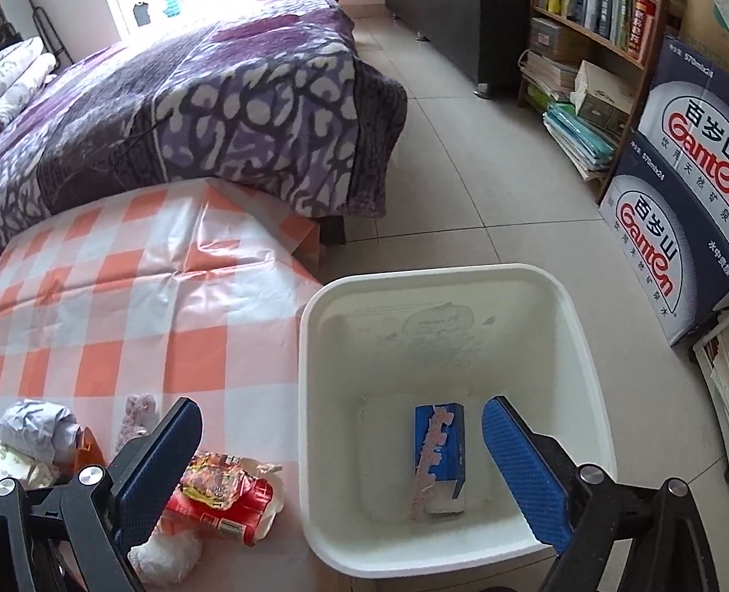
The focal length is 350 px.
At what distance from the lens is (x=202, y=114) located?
1.244 feet

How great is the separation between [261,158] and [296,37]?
231 millimetres

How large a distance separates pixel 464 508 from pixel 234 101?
1.942 ft

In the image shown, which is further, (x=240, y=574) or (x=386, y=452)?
(x=386, y=452)

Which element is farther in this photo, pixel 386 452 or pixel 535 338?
pixel 386 452

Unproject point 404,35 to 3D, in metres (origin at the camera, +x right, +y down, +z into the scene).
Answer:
(0.223, -1.327, 1.432)

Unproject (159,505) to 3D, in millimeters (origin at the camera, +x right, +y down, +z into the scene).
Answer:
(-52, 54, 68)

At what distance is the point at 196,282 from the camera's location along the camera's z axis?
0.30 m

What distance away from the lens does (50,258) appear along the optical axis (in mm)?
328

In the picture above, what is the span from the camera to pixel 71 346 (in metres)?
0.26

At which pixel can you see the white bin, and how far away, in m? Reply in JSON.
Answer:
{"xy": [458, 275], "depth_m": 0.282}

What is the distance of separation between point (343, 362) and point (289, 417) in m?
0.13

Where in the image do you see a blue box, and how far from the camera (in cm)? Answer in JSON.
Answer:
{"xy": [450, 446], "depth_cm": 40.7}

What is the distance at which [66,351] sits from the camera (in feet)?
0.85

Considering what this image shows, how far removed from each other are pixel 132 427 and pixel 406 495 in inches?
12.64

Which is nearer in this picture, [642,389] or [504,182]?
[642,389]

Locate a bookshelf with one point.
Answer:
(590, 6)

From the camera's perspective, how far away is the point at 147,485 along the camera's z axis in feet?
0.21

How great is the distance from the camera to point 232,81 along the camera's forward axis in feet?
1.22

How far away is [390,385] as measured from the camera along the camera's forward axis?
441mm
